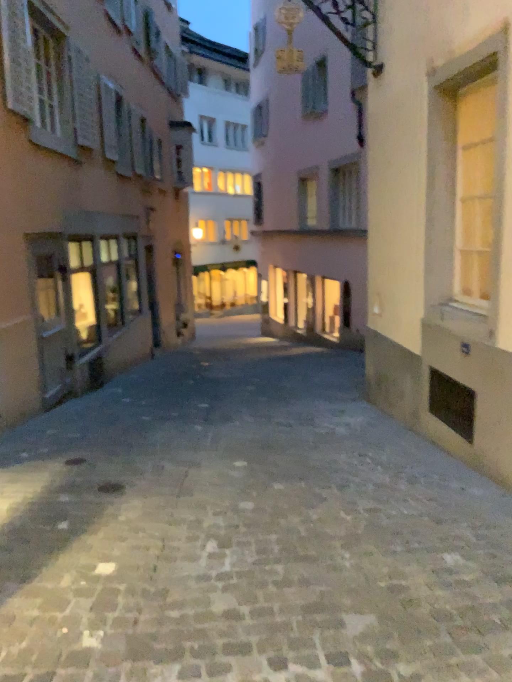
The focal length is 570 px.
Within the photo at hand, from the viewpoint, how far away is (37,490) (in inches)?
151

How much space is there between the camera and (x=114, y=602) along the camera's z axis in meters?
2.42

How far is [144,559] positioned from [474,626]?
1.52m

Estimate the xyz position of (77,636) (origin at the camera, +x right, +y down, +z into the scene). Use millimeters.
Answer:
(-680, 1162, 2178)

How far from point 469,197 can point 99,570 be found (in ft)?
12.0

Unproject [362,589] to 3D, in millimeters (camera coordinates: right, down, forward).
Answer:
(466, 1105, 2459)

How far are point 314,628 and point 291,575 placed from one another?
42cm

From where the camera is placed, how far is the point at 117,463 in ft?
14.6

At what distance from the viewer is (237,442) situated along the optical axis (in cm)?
499

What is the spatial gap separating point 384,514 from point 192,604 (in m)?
1.32

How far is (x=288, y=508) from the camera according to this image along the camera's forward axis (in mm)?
3395

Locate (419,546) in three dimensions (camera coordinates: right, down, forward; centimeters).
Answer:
(81, 106, 283)

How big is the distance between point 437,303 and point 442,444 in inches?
45.1

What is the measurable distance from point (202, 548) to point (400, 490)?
4.54 feet

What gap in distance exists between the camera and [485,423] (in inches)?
147

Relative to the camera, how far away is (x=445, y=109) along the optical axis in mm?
4523

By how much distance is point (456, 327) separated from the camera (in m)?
4.13

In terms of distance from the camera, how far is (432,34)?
14.5 feet
